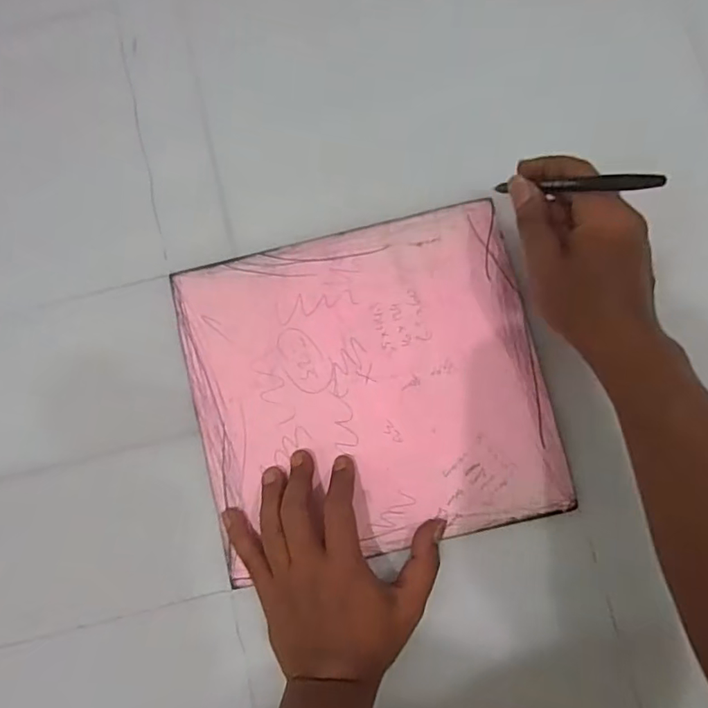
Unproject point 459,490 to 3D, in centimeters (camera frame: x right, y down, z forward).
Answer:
(7.7, 9.9, 39.6)

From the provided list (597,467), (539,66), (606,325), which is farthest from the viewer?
(539,66)

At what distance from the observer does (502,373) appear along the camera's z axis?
40.1 centimetres

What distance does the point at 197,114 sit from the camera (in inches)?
17.60

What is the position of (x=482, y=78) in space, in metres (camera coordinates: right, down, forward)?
(0.106, -0.226, 0.448)

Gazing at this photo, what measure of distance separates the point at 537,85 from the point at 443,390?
261 mm

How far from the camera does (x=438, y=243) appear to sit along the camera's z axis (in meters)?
0.417

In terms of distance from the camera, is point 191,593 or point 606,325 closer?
point 606,325

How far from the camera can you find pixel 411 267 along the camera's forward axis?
415 millimetres

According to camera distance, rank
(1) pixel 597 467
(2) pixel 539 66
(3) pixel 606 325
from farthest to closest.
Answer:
(2) pixel 539 66
(1) pixel 597 467
(3) pixel 606 325

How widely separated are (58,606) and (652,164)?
1.826ft

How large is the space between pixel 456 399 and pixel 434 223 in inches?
5.34

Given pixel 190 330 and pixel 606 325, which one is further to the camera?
pixel 190 330

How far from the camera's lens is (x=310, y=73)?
0.447 m

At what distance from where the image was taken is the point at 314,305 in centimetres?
41.3

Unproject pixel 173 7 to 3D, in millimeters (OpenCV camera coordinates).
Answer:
(-152, -291, 459)

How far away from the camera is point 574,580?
1.277 feet

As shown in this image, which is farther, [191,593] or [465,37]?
[465,37]

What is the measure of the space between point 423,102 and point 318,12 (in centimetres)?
11.2

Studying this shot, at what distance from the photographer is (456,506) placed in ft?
1.296

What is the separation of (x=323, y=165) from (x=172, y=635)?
1.232ft

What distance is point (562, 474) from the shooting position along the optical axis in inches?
15.45

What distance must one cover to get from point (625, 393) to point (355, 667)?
0.784 feet
